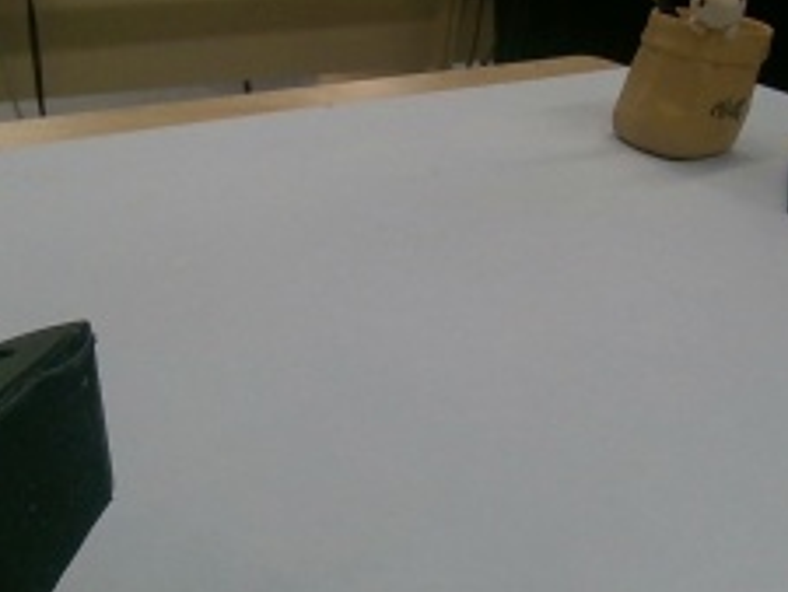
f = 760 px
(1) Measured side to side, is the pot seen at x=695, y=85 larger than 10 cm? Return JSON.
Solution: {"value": false}
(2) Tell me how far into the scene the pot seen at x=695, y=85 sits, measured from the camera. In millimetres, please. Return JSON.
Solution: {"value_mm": 443}
